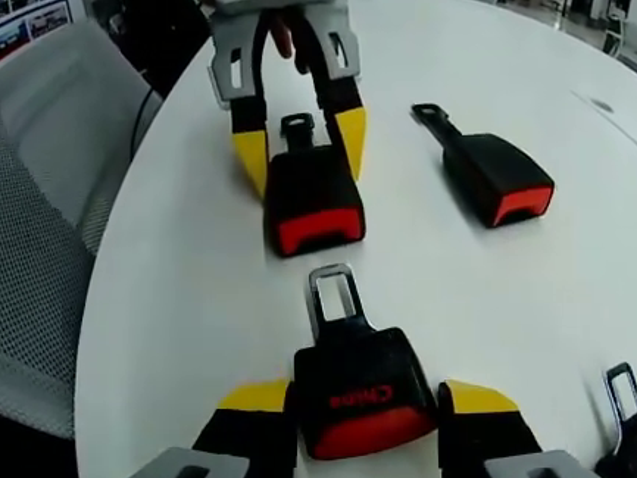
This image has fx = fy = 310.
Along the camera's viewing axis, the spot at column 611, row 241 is 0.144 m out.
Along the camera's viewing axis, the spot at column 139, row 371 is 0.133 m out.
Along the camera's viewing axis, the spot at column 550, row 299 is 0.129 m out.
